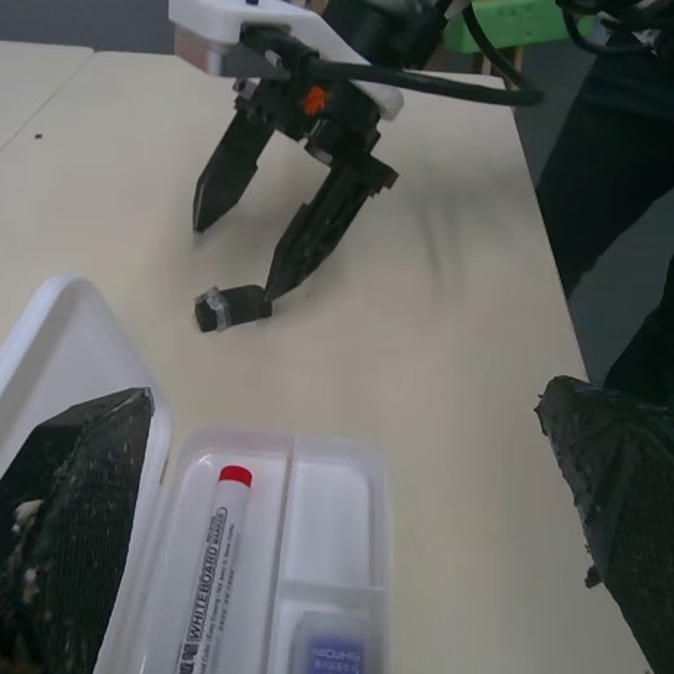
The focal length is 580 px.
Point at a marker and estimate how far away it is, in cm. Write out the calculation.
Position in the image: (201, 645)
Edges: (193, 582), (231, 588)
Size in the image = √((231 − 193)² + (588 − 582)²) = 38 px
Real size ≈ 1.4 cm
Distance = focal length × real size ÷ size in the image = 580 × 1.4 ÷ 38 = 21.4 cm
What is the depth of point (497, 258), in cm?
34.6
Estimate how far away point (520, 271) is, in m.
0.338
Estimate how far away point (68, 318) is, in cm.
18.2
